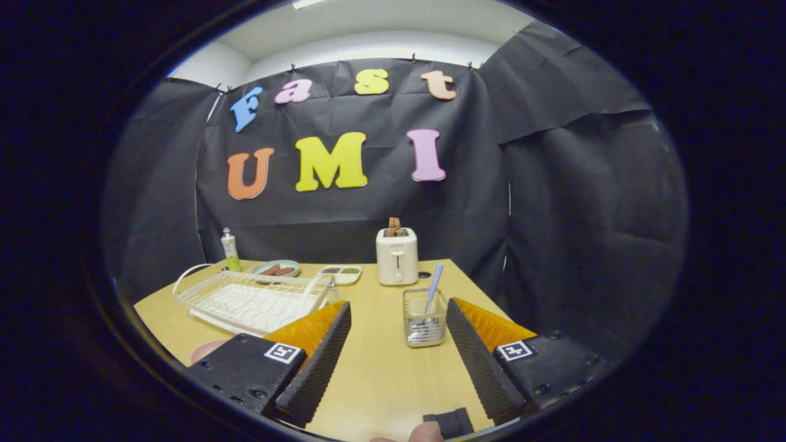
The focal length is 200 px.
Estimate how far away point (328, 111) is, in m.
0.808
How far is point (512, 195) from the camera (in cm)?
88.7
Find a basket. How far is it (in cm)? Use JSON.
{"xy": [247, 302], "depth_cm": 36.8}
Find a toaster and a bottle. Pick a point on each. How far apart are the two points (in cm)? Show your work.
Toaster: pixel (396, 247), depth ≈ 56.4 cm
Bottle: pixel (236, 264), depth ≈ 57.8 cm
Offset across the image ≈ 66.2 cm
Depth offset = 57.8 - 56.4 = 1.4 cm
Straight-line distance = sqrt(offset across the image^2 + depth offset^2) = sqrt(66.2^2 + 1.4^2) = 66.2 cm
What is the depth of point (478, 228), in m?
0.951
